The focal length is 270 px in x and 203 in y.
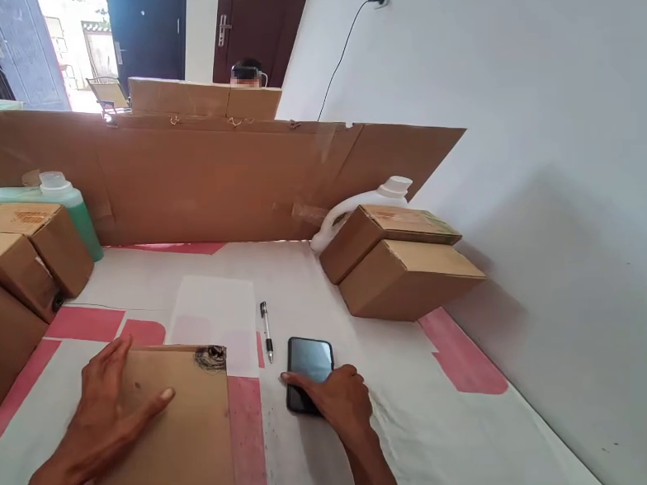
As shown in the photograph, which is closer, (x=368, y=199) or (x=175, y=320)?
(x=175, y=320)

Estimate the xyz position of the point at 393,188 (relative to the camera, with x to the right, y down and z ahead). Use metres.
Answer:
(0.143, -0.162, 0.735)

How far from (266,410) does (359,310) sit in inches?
12.95

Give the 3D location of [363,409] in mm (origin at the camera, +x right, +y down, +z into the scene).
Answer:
(50, 304, 414)

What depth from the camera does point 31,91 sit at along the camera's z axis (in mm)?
2051

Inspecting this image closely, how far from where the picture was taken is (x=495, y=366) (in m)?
0.707

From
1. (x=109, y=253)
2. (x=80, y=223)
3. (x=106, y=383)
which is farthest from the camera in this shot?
(x=109, y=253)

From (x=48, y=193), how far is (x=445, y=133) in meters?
0.832

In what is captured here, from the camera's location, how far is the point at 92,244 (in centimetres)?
46.8

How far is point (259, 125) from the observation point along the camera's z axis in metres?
0.523

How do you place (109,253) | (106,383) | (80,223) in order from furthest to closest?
1. (109,253)
2. (80,223)
3. (106,383)

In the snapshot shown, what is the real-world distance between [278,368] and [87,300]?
16.74 inches

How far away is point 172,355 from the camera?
0.318 meters

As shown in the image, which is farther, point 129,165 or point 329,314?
point 329,314

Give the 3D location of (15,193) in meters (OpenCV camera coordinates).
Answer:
(-0.555, -0.131, 0.325)

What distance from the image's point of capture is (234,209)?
65.6 centimetres

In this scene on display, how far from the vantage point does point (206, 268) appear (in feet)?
2.033

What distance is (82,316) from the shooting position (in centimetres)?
38.9

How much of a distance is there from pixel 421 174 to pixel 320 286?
0.424 meters

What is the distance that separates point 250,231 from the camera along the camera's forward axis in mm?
746

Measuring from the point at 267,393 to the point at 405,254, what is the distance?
410 mm

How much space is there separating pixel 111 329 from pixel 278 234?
1.805ft
